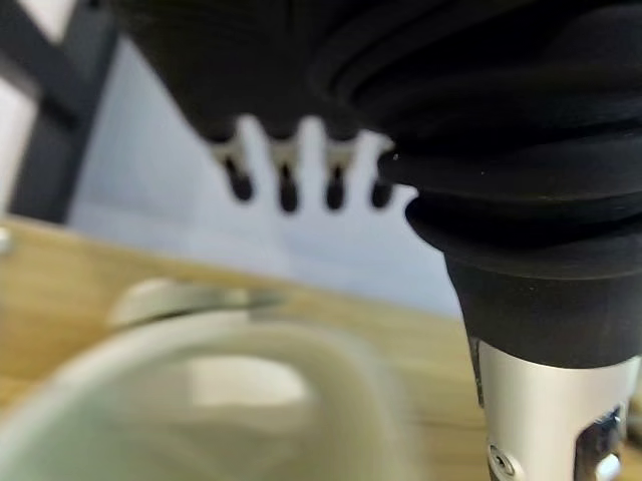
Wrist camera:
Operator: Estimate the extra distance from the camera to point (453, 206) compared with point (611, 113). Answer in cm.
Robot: Approx. 2.7cm
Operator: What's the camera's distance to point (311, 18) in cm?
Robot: Approx. 6.3cm
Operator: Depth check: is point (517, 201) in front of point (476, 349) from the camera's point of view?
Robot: Yes
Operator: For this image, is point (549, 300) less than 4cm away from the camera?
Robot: No
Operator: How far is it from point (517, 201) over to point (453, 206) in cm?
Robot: Approx. 1.5cm
